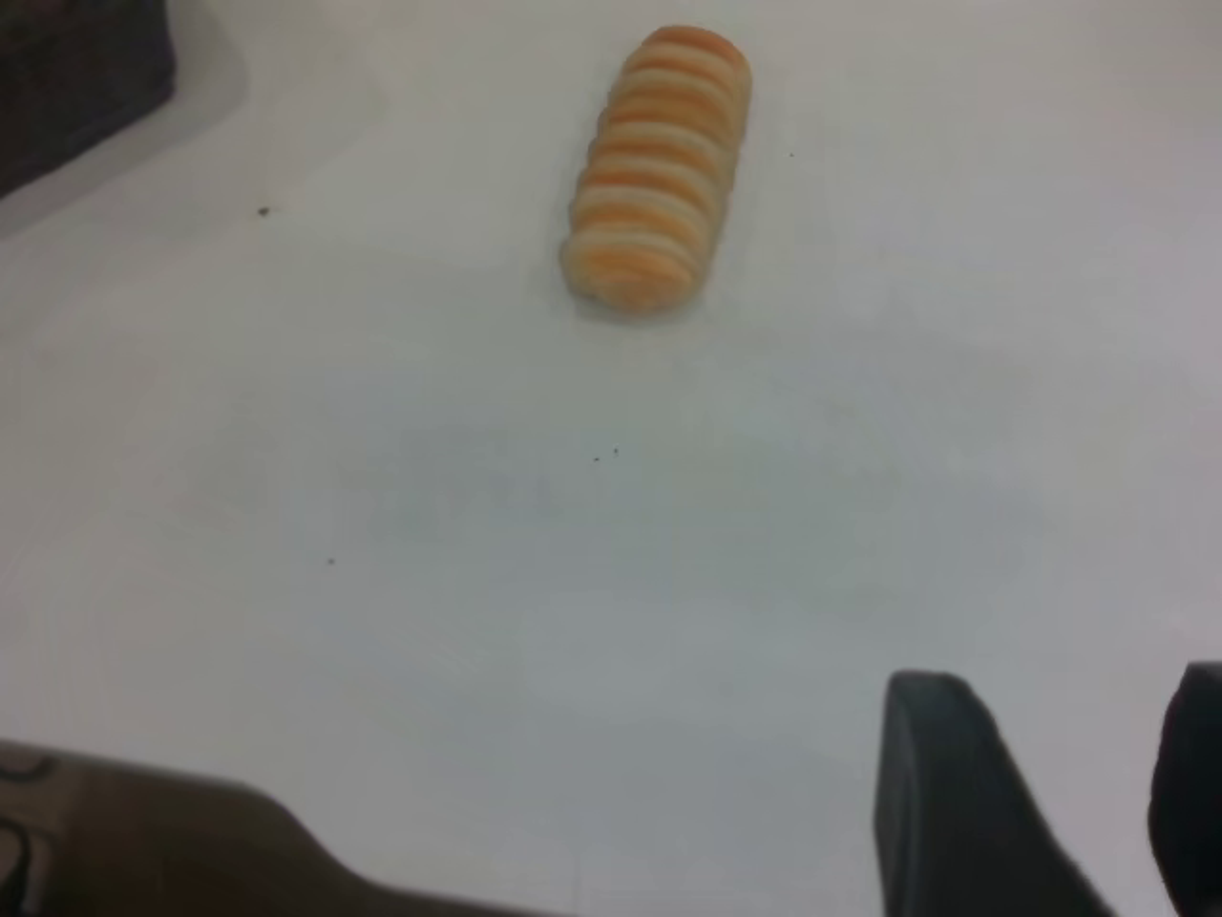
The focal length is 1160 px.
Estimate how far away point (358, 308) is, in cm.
50.0
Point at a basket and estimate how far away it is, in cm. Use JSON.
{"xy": [67, 79], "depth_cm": 49.2}
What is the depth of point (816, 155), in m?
0.54
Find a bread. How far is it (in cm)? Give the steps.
Location: (653, 170)
Endpoints: (588, 150), (731, 191)
Span in the image = √((731 − 588)² + (191 − 150)²) = 149 px
Physical span ≈ 6.4 cm
Depth = focal length × physical span ÷ span in the image = 1160 × 6.4 ÷ 149 = 49.8 cm
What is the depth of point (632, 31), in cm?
57.3
